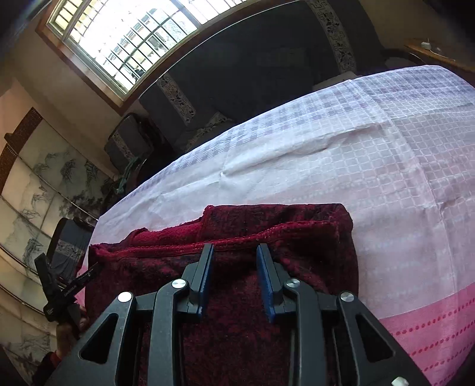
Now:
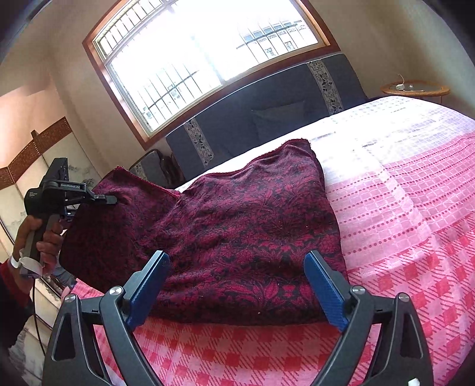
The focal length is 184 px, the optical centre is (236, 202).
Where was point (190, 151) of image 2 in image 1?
[169, 110]
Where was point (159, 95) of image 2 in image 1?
[128, 53]
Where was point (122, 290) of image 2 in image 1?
on the gripper
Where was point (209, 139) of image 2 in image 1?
[187, 94]
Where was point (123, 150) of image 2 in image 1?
[99, 120]
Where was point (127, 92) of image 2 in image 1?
[92, 59]
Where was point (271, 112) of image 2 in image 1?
[262, 57]
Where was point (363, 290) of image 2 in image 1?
on the gripper
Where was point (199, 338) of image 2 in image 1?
out of view
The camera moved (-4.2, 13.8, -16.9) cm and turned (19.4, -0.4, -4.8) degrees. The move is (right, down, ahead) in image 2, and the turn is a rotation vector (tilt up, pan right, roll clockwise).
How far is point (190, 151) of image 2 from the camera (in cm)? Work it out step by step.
Same point in image 1: (169, 110)
Lens distortion: too large to triangulate
Depth by eye ≈ 137.9 cm
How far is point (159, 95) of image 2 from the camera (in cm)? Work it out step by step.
Same point in image 1: (128, 53)
Lens distortion: too large to triangulate
Depth by eye ≈ 151.6 cm
